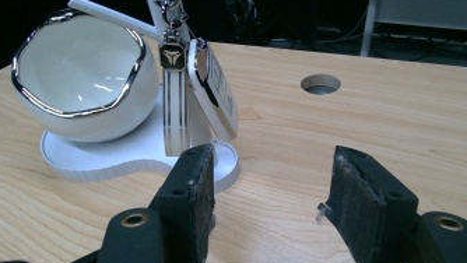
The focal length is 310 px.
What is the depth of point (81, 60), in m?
0.333
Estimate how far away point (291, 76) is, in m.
0.406
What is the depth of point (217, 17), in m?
1.557
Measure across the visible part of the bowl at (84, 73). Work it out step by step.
Real size ~ 13.6 cm
Edge pixels: (17, 53), (152, 105)
Size in pixels = sqrt((152 - 17)**2 + (105 - 53)**2) = 145 px
